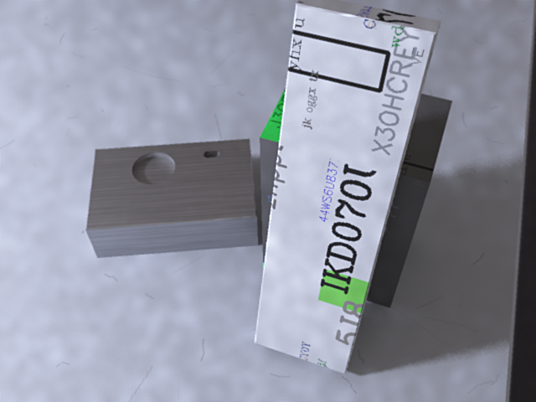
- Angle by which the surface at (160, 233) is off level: 90 deg
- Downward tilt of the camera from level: 52 deg
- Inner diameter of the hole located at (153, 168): 2.1 cm
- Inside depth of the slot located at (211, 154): 0.3 cm
